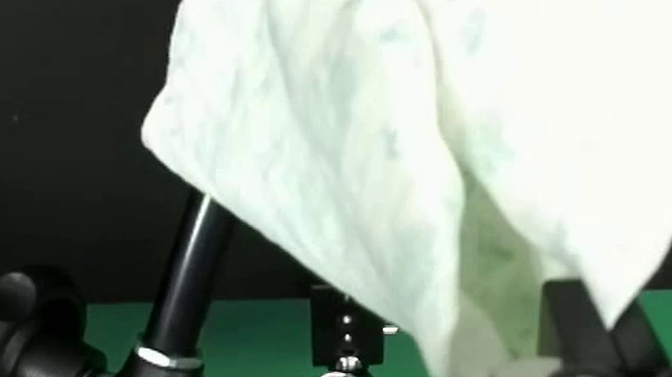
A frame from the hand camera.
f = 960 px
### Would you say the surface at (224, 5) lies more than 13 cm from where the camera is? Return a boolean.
true

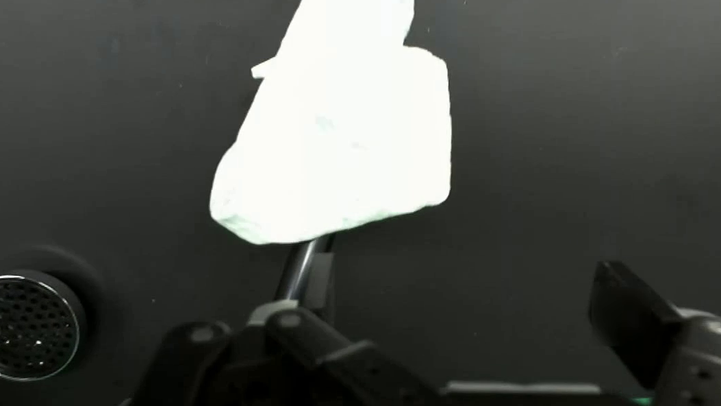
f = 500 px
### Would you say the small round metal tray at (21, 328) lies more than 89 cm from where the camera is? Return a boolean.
false

